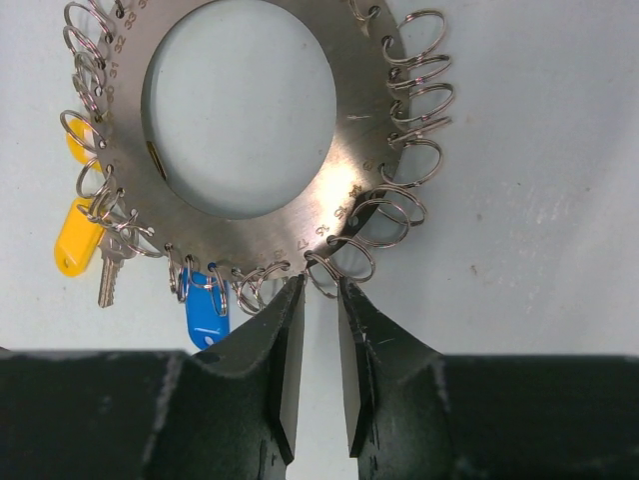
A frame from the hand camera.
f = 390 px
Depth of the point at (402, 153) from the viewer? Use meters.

Approximately 0.149 m.

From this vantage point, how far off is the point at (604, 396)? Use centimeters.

Around 3.2 cm.

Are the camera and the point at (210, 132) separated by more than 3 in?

Yes

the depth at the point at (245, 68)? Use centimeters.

The camera is 16.1 cm from the point at (245, 68).

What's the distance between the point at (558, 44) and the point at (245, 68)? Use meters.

Approximately 0.116 m.

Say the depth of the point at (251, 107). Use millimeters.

Close to 164 mm.

